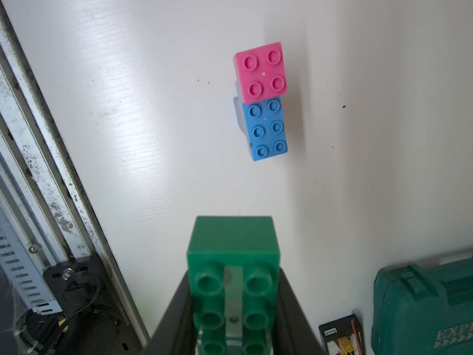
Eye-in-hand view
From the viewpoint of this photo, the light-blue brick located at (268, 130) is 7.1 inches away.
The pink brick located at (262, 71) measures 1.4 inches across.
Out of the pink brick located at (262, 71) and the green brick located at (234, 272), closest to the camera is the green brick.
